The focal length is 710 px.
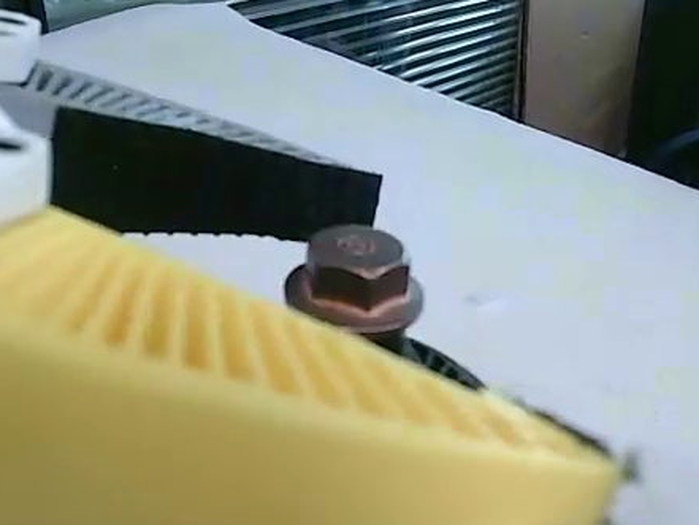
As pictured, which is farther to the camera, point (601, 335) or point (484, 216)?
point (484, 216)

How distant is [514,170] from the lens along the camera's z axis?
47.7 centimetres

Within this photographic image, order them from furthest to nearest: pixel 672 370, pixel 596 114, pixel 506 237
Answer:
pixel 596 114 → pixel 506 237 → pixel 672 370

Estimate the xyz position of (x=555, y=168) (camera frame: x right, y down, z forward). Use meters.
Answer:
(0.140, -0.063, 0.480)

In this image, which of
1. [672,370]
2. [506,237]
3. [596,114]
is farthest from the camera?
[596,114]

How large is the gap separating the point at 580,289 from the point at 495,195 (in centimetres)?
10.3

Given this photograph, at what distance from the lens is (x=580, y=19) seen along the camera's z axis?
164.0 centimetres

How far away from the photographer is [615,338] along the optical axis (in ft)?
1.094

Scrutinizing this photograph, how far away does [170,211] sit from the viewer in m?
0.115

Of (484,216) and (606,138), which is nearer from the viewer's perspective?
(484,216)

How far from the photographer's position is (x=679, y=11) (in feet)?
5.539

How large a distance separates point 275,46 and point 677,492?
1.765 feet

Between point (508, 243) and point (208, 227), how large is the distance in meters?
0.305

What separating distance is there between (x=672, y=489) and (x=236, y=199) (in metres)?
0.223

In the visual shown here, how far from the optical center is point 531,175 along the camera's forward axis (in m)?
0.470

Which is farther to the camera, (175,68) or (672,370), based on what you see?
(175,68)

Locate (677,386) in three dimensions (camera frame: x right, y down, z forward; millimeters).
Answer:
(142, 53, 309)

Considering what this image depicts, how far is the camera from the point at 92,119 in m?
0.104

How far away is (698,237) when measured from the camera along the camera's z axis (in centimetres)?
40.9

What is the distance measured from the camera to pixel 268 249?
0.388 meters

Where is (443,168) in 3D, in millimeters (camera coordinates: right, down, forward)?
(63, -63, 478)

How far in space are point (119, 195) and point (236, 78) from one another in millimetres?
522

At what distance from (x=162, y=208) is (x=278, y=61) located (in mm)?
559
